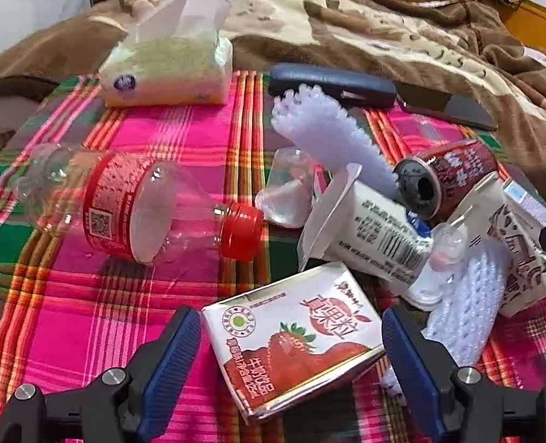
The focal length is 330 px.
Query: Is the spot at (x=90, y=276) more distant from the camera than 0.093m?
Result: Yes
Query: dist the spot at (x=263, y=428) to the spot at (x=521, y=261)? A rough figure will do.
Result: 0.17m
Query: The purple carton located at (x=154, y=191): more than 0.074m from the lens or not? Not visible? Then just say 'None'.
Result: None
